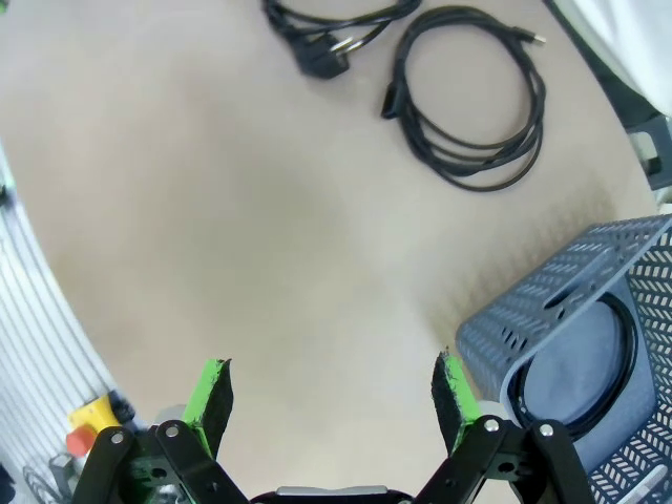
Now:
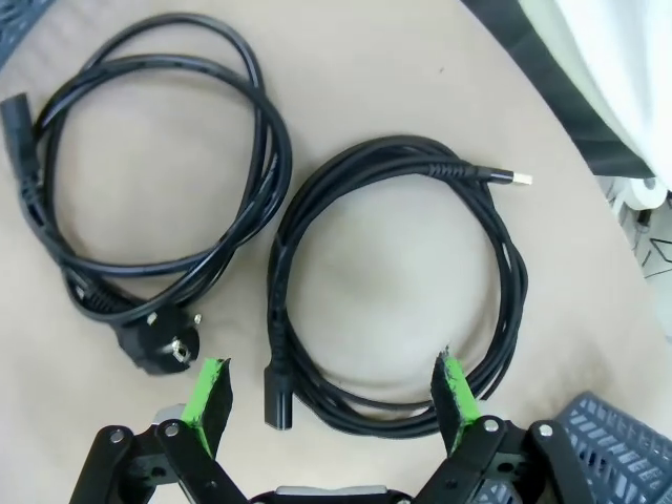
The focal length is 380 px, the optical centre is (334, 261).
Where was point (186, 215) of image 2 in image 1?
[354, 15]
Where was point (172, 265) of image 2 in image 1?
[348, 22]
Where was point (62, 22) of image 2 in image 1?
out of view
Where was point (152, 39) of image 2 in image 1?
out of view
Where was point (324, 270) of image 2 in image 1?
[427, 59]
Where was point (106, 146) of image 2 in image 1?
out of view
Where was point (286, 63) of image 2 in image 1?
out of view
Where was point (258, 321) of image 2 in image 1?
[383, 76]
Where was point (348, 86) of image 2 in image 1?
out of view
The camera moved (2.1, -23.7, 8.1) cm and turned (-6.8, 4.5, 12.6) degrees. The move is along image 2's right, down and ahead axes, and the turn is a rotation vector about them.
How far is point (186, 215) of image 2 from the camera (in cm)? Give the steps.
In image 1: (354, 15)
Lens distortion: too large to triangulate
Estimated depth ≈ 19.2 cm
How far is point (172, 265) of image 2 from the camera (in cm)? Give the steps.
In image 1: (348, 22)
Lens distortion: too large to triangulate
Estimated depth ≈ 17.5 cm
